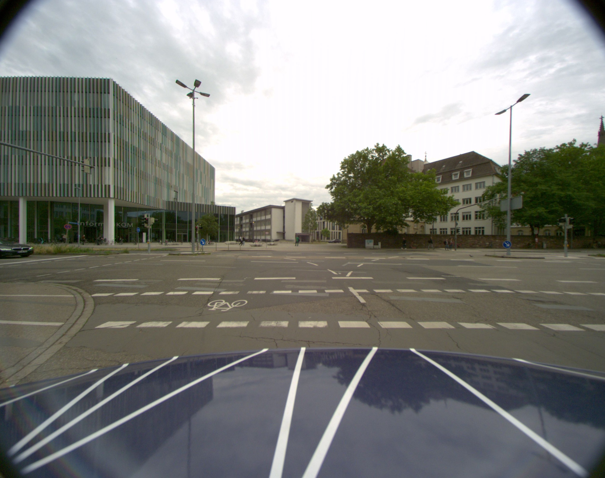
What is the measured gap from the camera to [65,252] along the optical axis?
17.1m

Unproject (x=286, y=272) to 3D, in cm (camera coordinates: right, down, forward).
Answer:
(-83, 146, 1013)

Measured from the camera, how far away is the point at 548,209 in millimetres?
33267

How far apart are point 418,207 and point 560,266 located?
686 inches

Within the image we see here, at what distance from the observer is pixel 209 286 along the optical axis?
23.5 feet

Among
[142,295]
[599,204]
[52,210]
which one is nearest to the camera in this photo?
[142,295]

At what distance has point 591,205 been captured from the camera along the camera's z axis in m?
37.1

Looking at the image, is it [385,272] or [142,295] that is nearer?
[142,295]

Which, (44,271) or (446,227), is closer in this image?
(44,271)

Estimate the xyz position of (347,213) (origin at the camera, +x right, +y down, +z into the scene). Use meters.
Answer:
(7.93, -5.07, 38.13)

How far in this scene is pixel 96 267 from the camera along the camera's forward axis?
11.8 metres

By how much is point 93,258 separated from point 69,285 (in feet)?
36.4

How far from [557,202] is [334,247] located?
38584 millimetres

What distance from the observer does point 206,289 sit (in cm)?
675

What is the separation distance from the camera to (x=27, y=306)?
204 inches

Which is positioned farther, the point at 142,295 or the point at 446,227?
the point at 446,227

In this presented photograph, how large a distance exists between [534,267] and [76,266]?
83.2ft

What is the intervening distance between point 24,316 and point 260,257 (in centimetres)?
1242

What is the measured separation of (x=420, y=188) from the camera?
2885 cm

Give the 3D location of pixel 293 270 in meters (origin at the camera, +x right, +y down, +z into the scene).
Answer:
(-0.51, 1.43, 10.43)

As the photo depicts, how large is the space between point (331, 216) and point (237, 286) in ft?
101

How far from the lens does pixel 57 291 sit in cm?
685

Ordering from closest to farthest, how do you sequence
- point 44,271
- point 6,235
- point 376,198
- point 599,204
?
1. point 44,271
2. point 376,198
3. point 599,204
4. point 6,235
